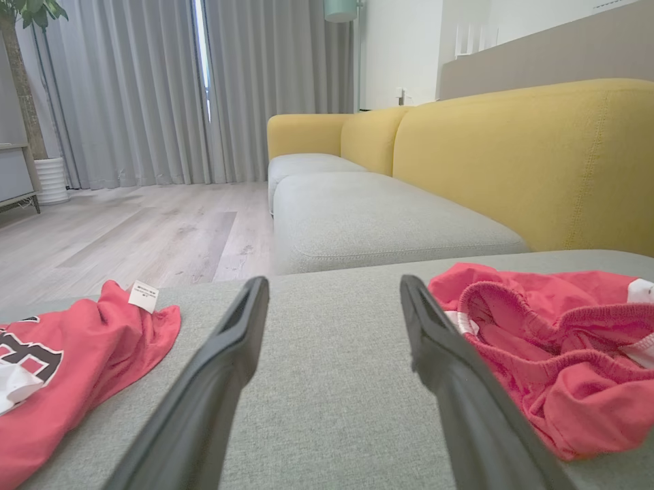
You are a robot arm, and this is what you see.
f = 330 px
<question>Say which is nearer to the lens: the jersey at (66, 367) or the shorts at (578, 354). Reply in plain English.</question>
<answer>The shorts is closer.</answer>
<question>How far do you reckon the jersey at (66, 367) is from the shorts at (578, 354)? No need to be exact. Reply in plain English.</question>
<answer>Just about 0.37 m.</answer>
<question>Is point (282, 120) or point (103, 443) the nearer one? Reply in plain English.</question>
<answer>Point (103, 443) is closer to the camera.</answer>
<question>the depth at point (377, 70)? No need to be exact. Reply in plain English.</question>
<answer>Somewhere near 2.79 m.</answer>
<question>Quick one: depth of point (465, 462)? No need to be exact. Reply in plain English.</question>
<answer>Roughly 0.06 m from the viewpoint.</answer>
